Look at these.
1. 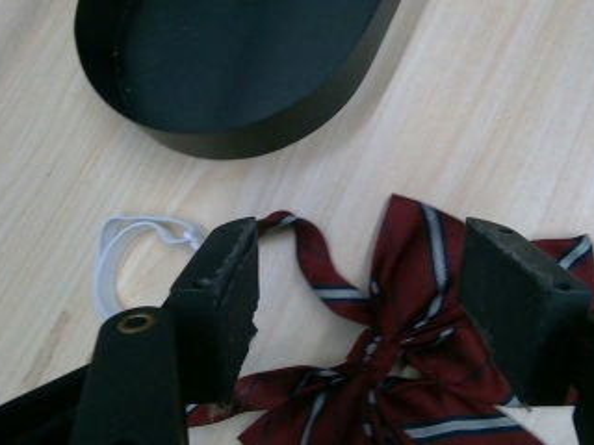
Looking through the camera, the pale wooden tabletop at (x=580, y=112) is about 17 cm away.
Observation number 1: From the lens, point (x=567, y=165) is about 16 cm away.
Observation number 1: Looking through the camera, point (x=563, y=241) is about 15 cm away.
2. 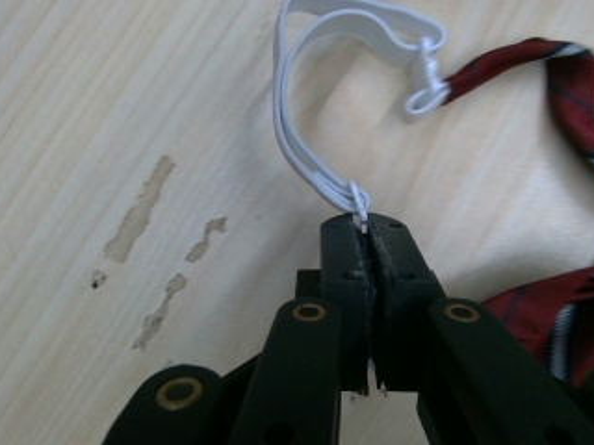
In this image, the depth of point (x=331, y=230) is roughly 10 cm.
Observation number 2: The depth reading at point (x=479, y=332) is 6 cm.
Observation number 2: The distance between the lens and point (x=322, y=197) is 12 cm.
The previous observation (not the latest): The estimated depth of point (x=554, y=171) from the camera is 16 cm.
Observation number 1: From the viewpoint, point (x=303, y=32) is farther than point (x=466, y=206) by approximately 4 cm.
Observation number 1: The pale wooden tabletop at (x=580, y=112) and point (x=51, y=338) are 27 cm apart.
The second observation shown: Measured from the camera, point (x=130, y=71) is 14 cm away.
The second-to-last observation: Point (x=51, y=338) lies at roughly 21 cm from the camera.
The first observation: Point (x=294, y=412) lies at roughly 17 cm from the camera.
